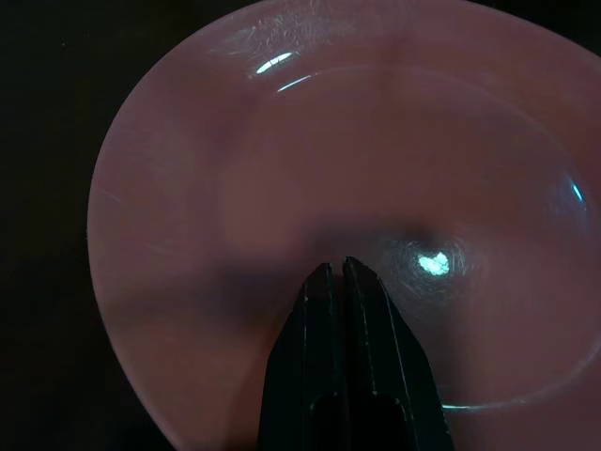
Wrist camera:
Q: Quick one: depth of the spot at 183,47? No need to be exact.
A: around 5in
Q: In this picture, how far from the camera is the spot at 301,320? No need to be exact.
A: around 3in
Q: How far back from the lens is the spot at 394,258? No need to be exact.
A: around 4in
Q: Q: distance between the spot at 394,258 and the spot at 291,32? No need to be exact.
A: around 4in
